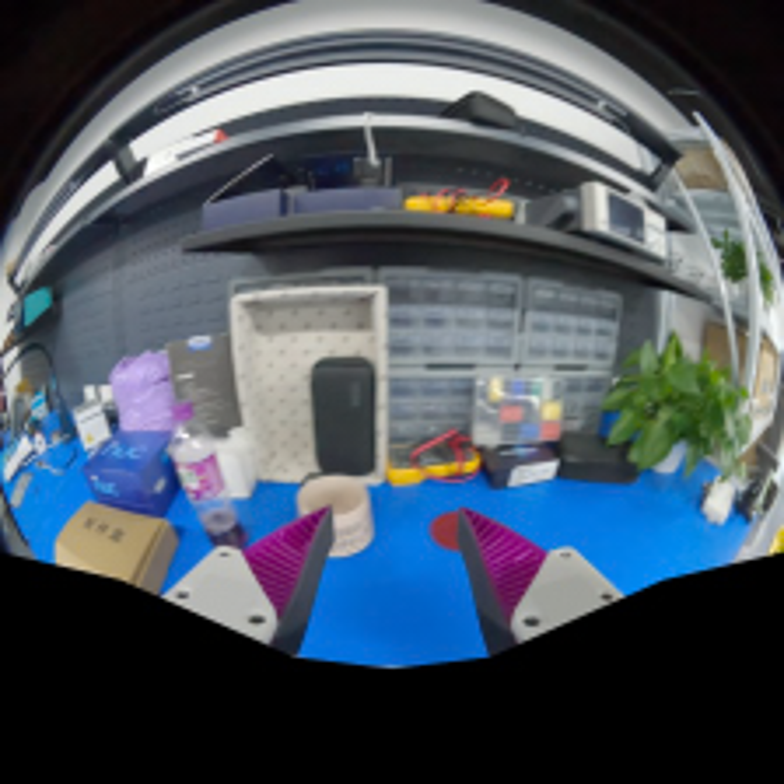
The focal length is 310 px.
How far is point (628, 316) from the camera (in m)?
0.721
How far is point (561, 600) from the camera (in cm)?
6.4
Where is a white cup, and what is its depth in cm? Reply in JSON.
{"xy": [348, 516], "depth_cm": 35.7}
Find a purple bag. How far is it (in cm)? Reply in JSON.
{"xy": [148, 390], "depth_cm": 47.8}
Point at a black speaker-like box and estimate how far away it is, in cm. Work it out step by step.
Pixel: (344, 414)
Opposite edges: (313, 416), (372, 416)
Size in the image = 372 - 313 = 59 px
Real size ≈ 10.0 cm
Depth = focal length × real size / size in the image = 310 × 10.0 / 59 = 52.5 cm
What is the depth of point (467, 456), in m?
0.562
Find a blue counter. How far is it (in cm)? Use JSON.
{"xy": [386, 579], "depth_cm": 34.9}
